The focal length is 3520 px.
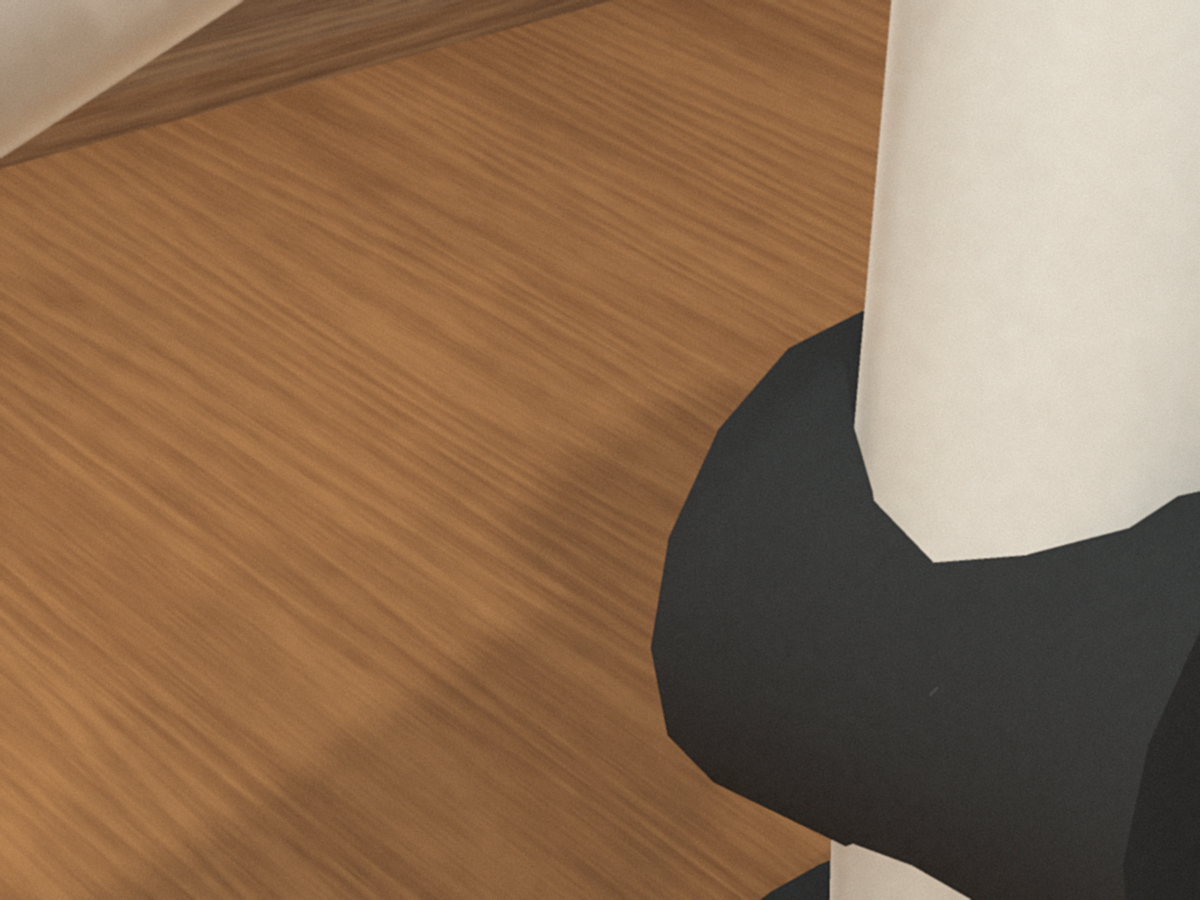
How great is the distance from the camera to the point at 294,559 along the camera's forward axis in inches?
37.29

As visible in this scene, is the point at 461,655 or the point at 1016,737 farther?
the point at 461,655

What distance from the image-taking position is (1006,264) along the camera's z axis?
1.989ft

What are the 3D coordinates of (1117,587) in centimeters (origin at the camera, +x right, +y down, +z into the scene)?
(9.0, 2.4, 61.3)

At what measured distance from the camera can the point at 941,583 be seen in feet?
2.072

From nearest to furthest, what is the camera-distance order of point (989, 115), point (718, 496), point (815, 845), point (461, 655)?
point (989, 115) → point (718, 496) → point (815, 845) → point (461, 655)

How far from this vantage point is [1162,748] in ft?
1.984

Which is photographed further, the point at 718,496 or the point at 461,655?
the point at 461,655

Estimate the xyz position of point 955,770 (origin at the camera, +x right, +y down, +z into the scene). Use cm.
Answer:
(6.3, 5.7, 62.9)

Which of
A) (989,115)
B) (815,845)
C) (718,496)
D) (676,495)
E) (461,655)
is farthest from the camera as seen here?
(676,495)

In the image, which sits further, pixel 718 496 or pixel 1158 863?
pixel 718 496

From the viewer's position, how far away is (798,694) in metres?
0.650

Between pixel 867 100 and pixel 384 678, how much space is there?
1.346ft

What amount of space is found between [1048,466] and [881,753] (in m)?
0.063

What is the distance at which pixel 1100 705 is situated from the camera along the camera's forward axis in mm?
608

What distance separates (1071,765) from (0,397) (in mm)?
500

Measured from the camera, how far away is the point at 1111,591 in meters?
0.613

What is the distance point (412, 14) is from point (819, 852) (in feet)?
1.719

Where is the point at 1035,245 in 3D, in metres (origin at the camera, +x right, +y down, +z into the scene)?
(0.074, -0.035, 0.602)

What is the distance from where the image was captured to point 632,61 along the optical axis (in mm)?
1265

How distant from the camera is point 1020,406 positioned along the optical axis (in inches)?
24.19
